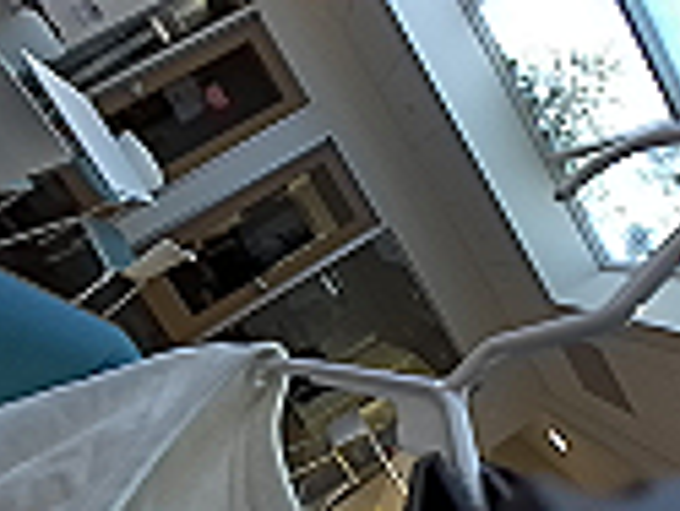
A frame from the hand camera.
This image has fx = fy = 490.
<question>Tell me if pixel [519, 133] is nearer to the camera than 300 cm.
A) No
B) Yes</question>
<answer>A)</answer>
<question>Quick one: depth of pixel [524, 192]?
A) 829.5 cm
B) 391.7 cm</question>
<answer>B)</answer>
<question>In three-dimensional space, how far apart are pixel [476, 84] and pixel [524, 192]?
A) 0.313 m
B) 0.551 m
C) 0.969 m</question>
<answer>C)</answer>
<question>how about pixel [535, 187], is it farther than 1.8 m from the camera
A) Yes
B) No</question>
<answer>A)</answer>
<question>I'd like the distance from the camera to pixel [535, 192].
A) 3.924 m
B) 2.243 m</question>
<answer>A)</answer>
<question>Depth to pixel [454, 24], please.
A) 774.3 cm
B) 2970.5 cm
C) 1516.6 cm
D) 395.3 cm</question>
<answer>D)</answer>
